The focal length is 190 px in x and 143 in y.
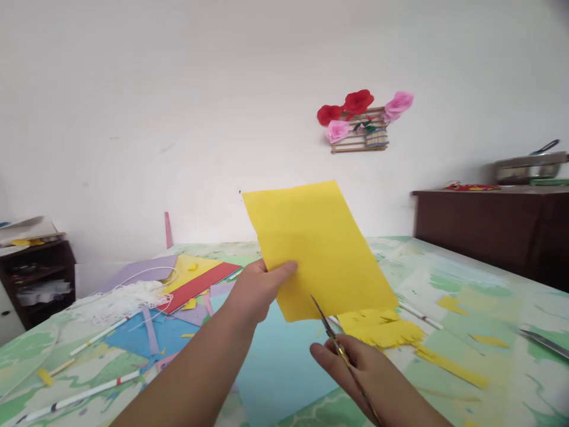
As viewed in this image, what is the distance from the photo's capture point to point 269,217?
0.247 metres

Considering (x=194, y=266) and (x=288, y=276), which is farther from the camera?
(x=194, y=266)

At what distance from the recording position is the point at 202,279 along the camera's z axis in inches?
21.94

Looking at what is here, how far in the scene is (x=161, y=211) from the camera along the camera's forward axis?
949mm

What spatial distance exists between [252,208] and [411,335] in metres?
0.429

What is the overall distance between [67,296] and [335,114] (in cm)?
221.5

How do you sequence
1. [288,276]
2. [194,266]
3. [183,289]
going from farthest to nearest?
[194,266] > [183,289] > [288,276]

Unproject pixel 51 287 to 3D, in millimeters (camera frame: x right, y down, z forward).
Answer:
(-1681, 720, 1049)

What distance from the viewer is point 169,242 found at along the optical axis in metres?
0.974

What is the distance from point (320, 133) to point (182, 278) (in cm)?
106.4

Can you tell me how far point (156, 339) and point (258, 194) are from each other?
445 millimetres

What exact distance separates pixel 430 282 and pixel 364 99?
84.9cm

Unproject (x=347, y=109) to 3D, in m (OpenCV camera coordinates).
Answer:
(0.247, -0.563, 0.826)

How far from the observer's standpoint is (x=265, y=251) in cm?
24.2

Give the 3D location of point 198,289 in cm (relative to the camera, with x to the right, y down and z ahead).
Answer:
(-24.8, 29.2, 49.8)

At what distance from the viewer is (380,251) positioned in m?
0.816

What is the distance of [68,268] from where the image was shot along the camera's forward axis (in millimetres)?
1080

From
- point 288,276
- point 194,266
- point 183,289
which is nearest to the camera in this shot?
point 288,276

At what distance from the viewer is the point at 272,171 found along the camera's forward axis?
3.406 feet

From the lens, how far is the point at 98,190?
929 millimetres

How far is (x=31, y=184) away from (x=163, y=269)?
4.572ft
